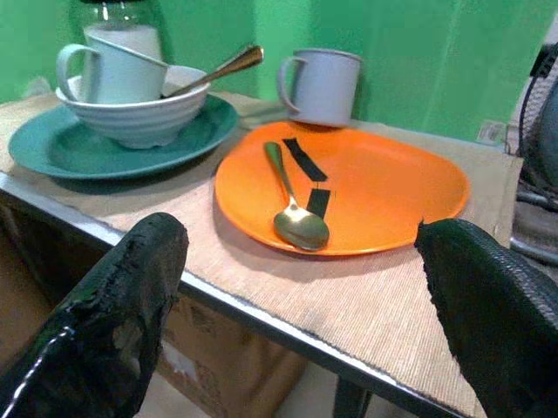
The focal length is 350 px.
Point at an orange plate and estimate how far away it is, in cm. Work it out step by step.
Position in the image: (384, 186)
Edges: (213, 179), (465, 206)
Apparent size = √((465 − 213)² + (206 − 179)²) = 253 px
Actual size ≈ 20.7 cm
Depth = focal length × actual size / apparent size = 350 × 20.7 / 253 = 28.6 cm
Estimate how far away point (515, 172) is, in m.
0.346
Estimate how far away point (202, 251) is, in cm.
25.5
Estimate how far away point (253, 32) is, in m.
0.478
